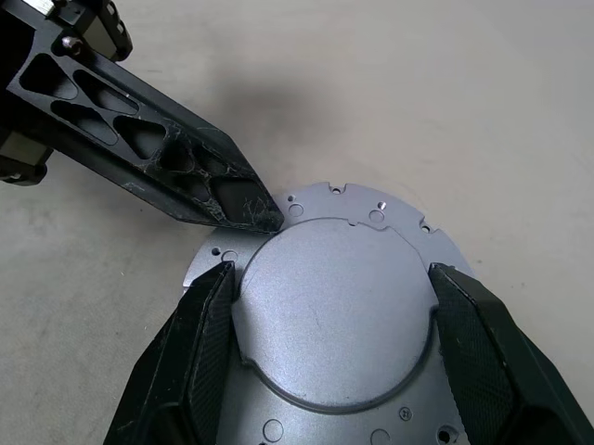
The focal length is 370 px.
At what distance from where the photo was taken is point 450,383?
8.7 centimetres

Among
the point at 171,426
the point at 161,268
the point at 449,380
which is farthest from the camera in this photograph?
the point at 161,268

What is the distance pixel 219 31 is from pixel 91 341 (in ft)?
0.59

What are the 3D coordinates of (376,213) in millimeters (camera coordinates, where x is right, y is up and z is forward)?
(27, 2, 116)

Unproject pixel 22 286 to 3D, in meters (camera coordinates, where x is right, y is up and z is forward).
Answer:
(-0.095, -0.024, 0.127)

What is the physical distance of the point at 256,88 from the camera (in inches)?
7.36

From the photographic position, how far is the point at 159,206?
96 millimetres

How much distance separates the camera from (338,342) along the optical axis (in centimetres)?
9.2

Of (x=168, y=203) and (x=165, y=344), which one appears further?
(x=168, y=203)

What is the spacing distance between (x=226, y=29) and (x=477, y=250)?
0.18m

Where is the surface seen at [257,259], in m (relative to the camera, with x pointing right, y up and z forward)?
(-0.010, -0.011, 0.104)

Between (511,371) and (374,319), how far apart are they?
1.40 inches

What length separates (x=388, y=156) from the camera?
16.6cm

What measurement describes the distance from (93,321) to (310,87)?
0.476 feet

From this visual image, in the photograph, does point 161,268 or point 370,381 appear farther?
point 161,268

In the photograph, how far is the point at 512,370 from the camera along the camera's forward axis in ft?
0.21

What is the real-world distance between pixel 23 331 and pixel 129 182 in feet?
0.23

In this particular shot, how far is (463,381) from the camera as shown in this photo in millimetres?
80

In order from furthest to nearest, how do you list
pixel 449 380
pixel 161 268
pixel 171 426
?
1. pixel 161 268
2. pixel 449 380
3. pixel 171 426

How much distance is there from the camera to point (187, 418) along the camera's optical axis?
2.42 inches

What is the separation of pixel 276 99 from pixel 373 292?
119 millimetres

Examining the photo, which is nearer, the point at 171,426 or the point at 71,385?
the point at 171,426

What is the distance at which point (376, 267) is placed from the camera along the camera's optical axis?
0.339ft
